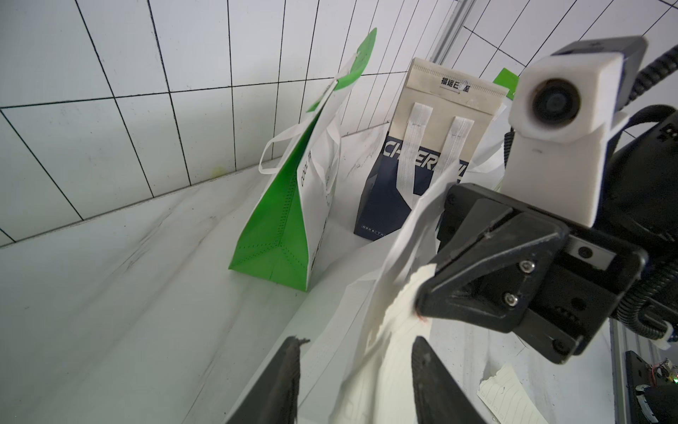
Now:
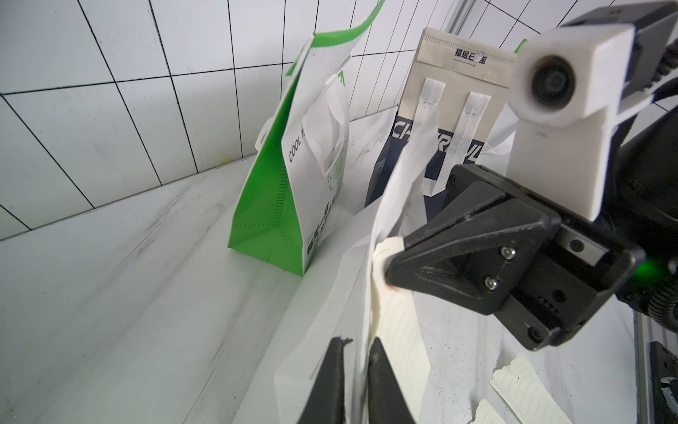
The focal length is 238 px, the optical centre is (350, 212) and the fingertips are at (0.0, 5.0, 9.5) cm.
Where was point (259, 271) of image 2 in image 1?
[251, 284]
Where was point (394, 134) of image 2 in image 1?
[385, 152]
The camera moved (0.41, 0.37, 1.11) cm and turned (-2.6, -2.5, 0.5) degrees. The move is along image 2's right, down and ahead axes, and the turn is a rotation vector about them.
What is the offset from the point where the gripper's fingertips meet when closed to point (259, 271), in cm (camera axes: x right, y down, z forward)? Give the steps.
Same point in image 1: (251, 284)
Lens distortion: small
With the camera's turn undone = (251, 284) rotated by (2.6, 2.5, -0.5) degrees = (265, 272)
Shift in x = 265 - 259 = 6 px, too small to triangulate
Depth: about 31.3 cm
Right of the camera: about -12.0 cm
Down from the camera: about 7.2 cm
From the fingertips = (right, down, depth) - fingertips = (-12.0, 7.2, 31.3) - (0.0, 5.0, 9.5) = (-12.0, 2.2, 21.8) cm
Between the fingers? no
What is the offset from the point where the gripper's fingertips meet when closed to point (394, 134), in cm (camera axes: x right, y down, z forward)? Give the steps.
Same point in image 1: (385, 152)
Lens distortion: small
With the camera's turn undone = (385, 152) rotated by (2.6, 2.5, -0.5) degrees = (396, 140)
Shift in y = 140 - 134 = 6 px, too small to triangulate
Depth: about 30.9 cm
Right of the camera: about 5.7 cm
Down from the camera: about -9.5 cm
From the fingertips = (right, down, depth) - fingertips = (5.7, -9.5, 30.9) - (0.0, 5.0, 9.5) = (5.7, -14.5, 21.4) cm
Between the fingers? no
